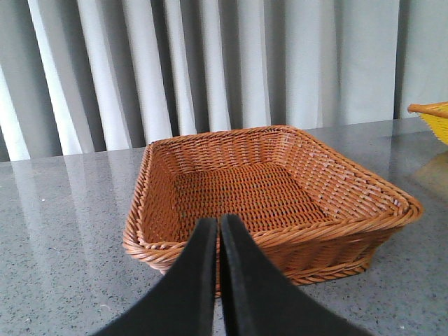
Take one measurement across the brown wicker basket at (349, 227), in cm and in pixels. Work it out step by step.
Real size ≈ 25.6 cm
Edge pixels: (135, 191), (419, 216)
Size in the image = √((419 - 135)² + (216 - 191)²) = 285 px
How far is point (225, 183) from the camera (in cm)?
49.5
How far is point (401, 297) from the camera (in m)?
0.274
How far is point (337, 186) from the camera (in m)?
0.387
